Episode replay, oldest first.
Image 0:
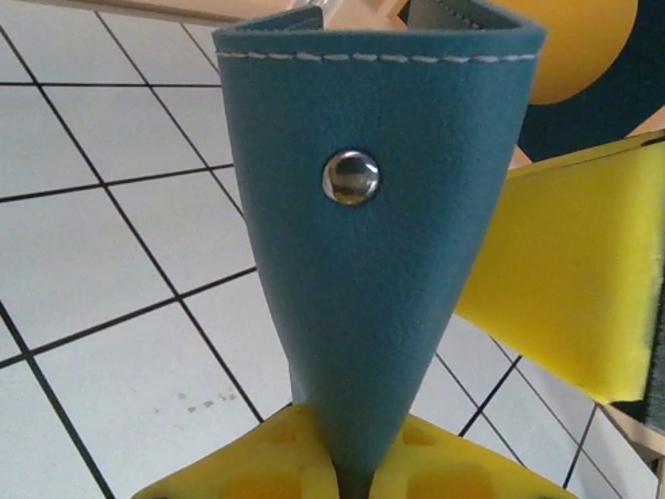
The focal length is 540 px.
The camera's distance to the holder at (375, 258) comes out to 2.5 inches.
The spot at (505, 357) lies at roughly 21.7 inches from the camera.
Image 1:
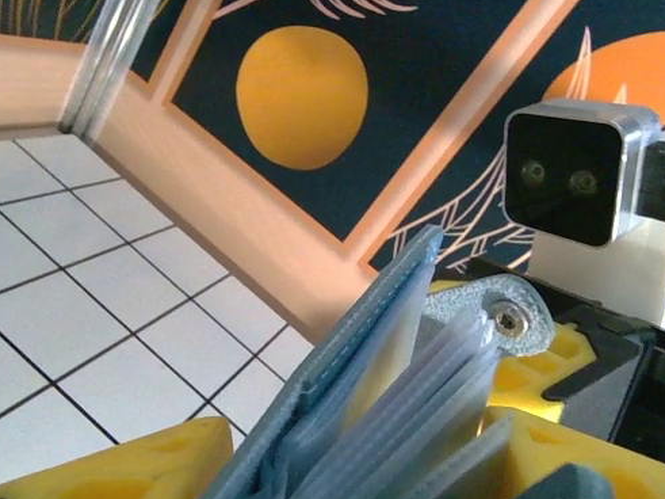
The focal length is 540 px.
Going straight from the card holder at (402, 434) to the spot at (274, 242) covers 26.3 inches.
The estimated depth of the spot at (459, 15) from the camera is 23.2 inches.
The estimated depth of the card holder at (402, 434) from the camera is 3.1 inches.
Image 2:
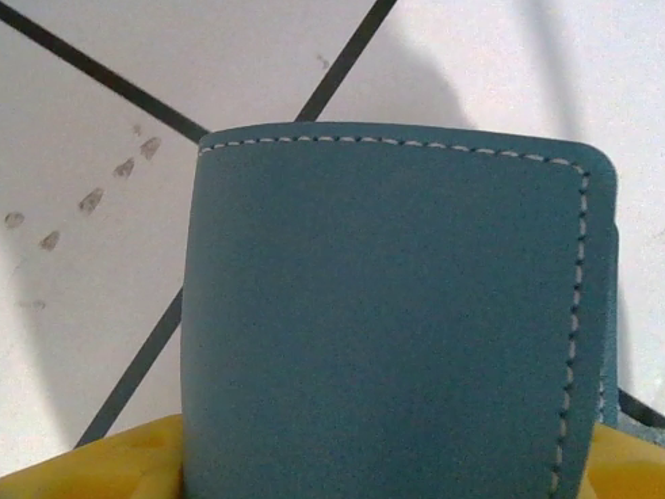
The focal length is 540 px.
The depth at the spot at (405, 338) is 2.5 inches.
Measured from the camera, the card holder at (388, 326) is 2.5 inches away.
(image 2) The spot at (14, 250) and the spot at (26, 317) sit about 0.6 inches from each other.
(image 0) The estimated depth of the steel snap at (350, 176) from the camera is 2.3 inches.
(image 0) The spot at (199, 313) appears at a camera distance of 14.1 inches.
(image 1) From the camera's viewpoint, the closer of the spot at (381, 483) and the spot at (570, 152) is the spot at (381, 483).
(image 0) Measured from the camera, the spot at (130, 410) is 11.5 inches away.
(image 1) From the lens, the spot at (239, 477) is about 2.6 inches away.
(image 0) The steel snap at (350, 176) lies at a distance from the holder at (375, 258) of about 0.4 inches.
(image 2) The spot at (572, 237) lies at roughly 2.5 inches from the camera.
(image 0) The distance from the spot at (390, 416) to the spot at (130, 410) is 10.1 inches.
